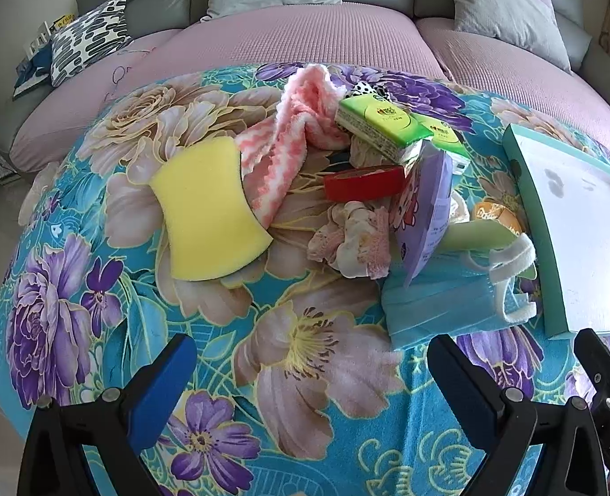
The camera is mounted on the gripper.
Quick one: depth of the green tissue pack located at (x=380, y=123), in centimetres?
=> approx. 17.1 cm
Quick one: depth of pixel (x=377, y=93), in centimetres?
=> approx. 24.4 cm
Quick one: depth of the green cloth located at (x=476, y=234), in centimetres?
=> approx. 11.9 cm
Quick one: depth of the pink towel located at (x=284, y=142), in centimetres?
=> approx. 21.6 cm
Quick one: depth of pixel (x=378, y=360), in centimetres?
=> approx. 16.2 cm
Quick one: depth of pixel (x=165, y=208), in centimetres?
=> approx. 18.1 cm
